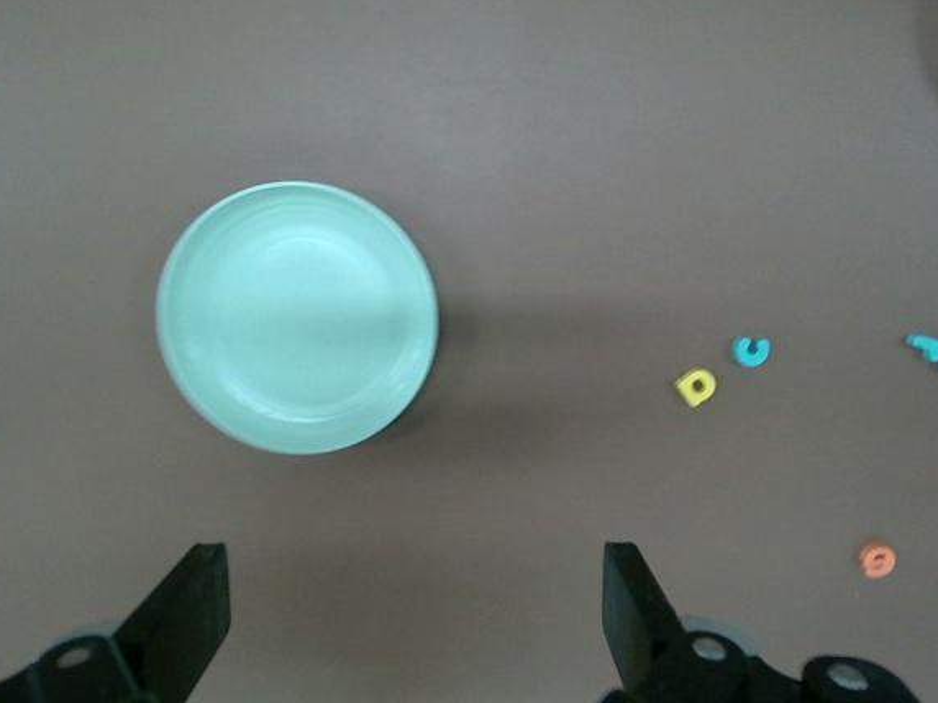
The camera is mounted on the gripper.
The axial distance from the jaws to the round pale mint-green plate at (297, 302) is 311 millimeters.
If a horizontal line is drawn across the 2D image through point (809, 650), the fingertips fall above it.
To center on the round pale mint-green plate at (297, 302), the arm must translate left.
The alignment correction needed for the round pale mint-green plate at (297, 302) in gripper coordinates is 109 millimeters left and 46 millimeters up.
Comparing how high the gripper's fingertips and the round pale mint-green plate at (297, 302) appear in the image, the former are lower.
